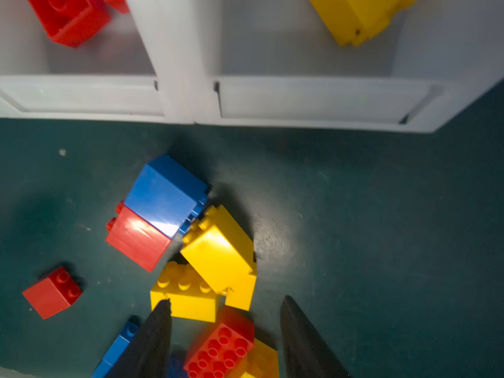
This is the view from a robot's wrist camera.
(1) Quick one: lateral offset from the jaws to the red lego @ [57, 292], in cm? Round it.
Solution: Approximately 14 centimeters to the left.
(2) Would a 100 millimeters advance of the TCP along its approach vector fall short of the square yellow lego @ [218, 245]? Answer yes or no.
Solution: No
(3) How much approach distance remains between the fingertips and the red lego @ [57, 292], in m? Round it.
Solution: 0.08 meters forward.
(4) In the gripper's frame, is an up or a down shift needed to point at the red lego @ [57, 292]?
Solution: The gripper should go down.
